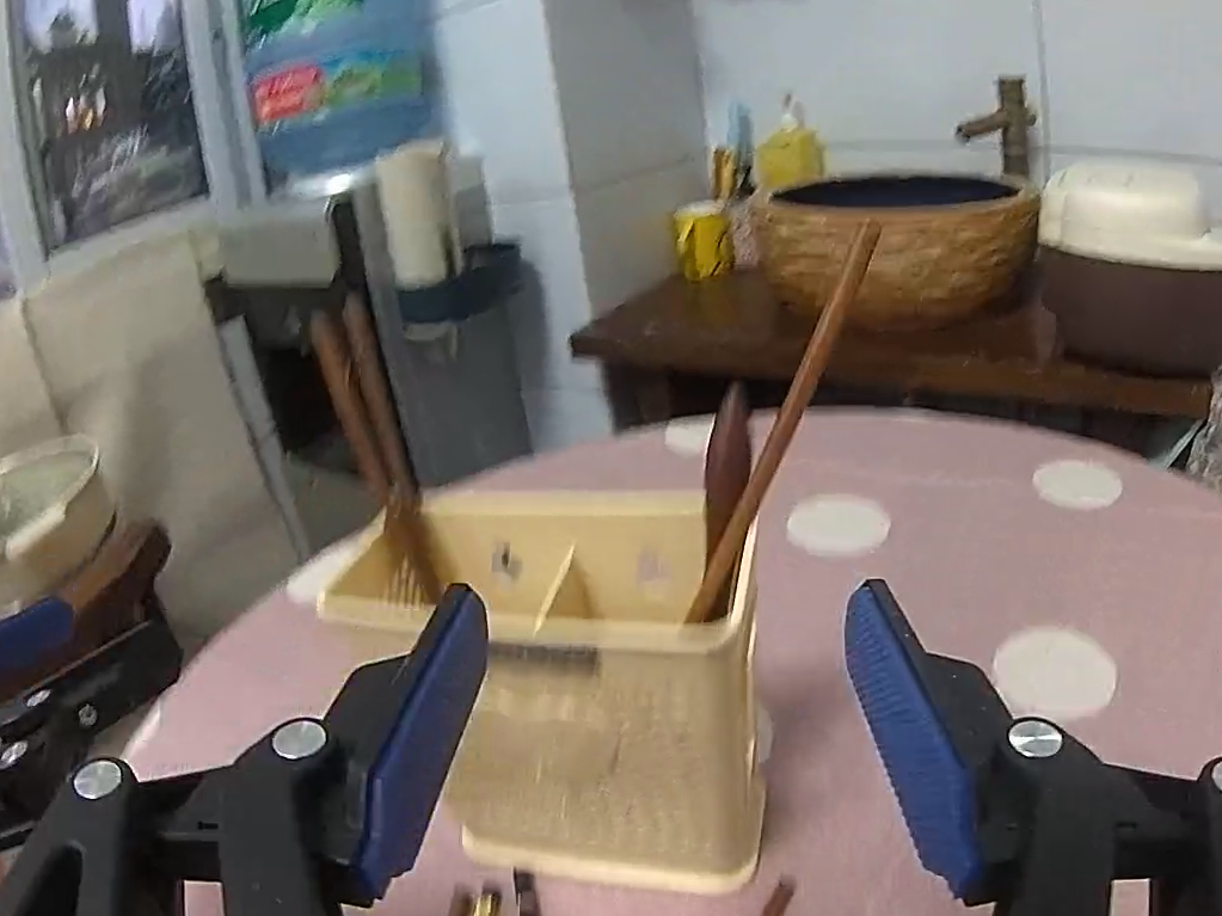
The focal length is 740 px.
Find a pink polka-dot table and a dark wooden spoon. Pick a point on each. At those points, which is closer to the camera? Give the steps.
Pink polka-dot table: pixel (1084, 664), depth ≈ 33.2 cm
Dark wooden spoon: pixel (728, 461), depth ≈ 23.5 cm
Comparison: 23.5 < 33.2
Answer: dark wooden spoon
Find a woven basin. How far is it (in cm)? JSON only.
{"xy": [898, 246], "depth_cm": 74.7}
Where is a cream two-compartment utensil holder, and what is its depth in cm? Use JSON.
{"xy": [594, 688], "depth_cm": 20.6}
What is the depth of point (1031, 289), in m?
0.883
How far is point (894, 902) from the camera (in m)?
0.237
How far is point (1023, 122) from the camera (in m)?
0.911
